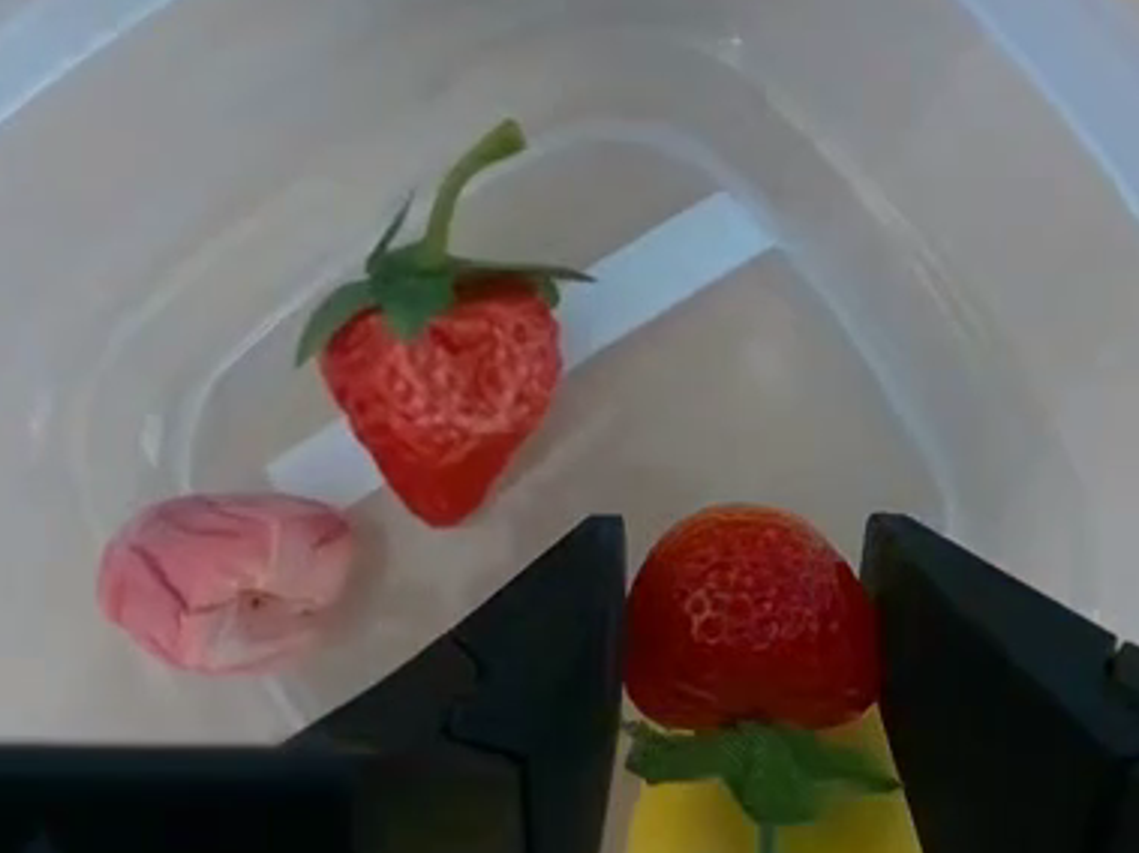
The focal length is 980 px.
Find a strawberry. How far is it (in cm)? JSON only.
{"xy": [752, 662], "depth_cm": 9.1}
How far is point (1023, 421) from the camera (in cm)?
16.1
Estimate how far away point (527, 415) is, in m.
0.130
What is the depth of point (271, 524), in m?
0.138
